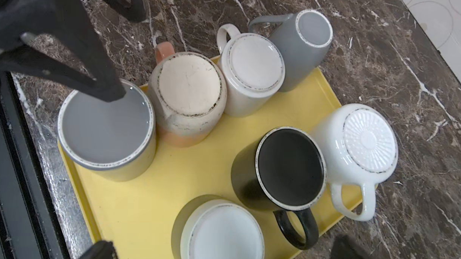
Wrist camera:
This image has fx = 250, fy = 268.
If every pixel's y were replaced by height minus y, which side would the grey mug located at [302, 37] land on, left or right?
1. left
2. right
2.
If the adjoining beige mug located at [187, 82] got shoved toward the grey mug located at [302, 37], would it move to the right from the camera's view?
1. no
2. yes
2.
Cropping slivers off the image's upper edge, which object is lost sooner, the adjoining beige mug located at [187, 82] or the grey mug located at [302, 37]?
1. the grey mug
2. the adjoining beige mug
1.
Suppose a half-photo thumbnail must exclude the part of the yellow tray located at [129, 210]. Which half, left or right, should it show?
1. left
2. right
2.
